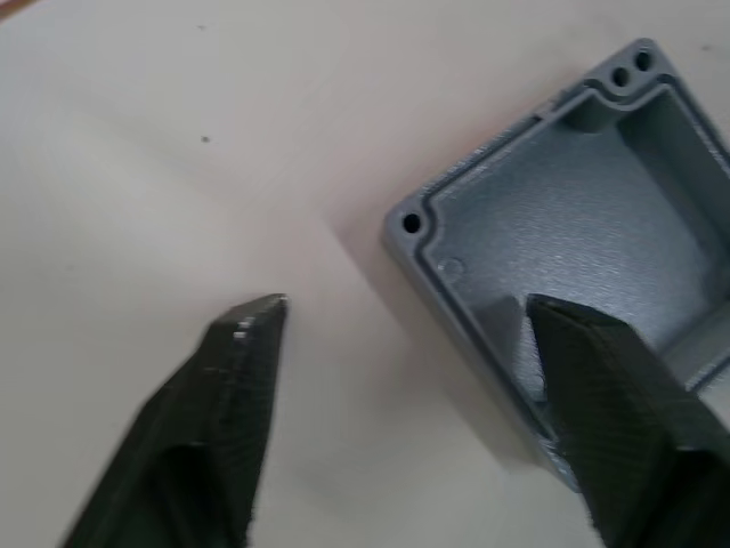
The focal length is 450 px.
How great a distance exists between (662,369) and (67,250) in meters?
0.119

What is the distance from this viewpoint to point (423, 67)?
0.366ft

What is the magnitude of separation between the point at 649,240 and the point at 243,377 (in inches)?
4.01

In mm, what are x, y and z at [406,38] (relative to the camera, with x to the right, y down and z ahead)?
(10, -58, 112)

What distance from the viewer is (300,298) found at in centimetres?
10.5

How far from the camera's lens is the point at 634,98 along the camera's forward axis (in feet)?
0.323

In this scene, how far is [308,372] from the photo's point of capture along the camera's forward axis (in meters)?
0.104

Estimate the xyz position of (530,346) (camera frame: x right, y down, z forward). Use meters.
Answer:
(0.039, 0.018, 0.107)

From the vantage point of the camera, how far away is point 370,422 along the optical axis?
10.3 centimetres

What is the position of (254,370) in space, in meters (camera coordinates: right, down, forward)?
(-0.019, 0.017, 0.078)

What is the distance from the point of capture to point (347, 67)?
0.361 ft

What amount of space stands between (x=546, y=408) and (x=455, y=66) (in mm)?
85

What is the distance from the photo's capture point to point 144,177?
0.341ft

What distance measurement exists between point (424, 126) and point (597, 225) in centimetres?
4.9

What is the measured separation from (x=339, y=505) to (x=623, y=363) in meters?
0.066

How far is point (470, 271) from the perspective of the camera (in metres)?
0.106

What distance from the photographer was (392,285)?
0.107 meters

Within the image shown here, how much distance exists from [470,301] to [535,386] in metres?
0.025
